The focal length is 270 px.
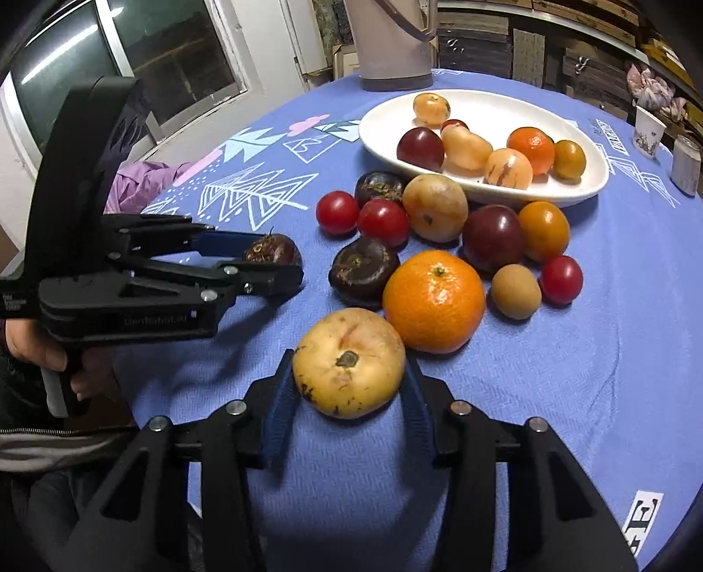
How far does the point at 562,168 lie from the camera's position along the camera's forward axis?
0.16 m

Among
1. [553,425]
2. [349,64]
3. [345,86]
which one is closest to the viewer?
[553,425]

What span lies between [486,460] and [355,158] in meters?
0.28

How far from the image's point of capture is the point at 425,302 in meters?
0.10

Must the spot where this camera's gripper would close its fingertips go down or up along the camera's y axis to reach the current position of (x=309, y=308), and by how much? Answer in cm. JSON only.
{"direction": "up", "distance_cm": 2.6}

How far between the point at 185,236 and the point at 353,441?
157 millimetres

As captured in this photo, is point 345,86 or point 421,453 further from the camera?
point 345,86

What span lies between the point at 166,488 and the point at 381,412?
3.72 inches

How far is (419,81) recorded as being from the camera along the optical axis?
41.0 centimetres

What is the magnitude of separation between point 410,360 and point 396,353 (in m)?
0.01

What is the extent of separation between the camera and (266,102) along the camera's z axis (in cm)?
116.4

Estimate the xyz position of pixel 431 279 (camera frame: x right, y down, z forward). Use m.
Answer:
(0.034, -0.004, 0.106)

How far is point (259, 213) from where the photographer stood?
233 mm

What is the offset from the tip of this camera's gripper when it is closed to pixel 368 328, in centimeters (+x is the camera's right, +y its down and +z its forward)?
(0.7, -2.2, -2.6)

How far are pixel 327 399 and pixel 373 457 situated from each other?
0.131 feet

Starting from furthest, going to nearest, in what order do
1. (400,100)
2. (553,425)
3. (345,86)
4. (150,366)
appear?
(345,86) → (400,100) → (150,366) → (553,425)

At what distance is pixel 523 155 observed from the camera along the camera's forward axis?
0.504 ft

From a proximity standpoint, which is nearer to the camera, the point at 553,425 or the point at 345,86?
the point at 553,425

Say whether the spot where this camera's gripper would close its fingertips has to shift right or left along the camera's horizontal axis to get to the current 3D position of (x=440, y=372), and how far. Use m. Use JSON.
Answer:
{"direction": "right", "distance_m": 0.044}

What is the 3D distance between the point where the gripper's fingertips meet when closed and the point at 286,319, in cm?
4.9

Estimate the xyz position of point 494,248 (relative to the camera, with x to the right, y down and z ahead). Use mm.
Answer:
(78, -22, 127)

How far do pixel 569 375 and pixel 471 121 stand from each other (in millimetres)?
304

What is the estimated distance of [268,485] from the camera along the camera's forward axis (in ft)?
0.33

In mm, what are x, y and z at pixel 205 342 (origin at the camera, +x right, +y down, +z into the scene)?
(-92, 34, 157)

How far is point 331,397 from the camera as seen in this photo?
92 millimetres

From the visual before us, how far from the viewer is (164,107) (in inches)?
32.97

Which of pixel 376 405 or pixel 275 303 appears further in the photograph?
pixel 275 303
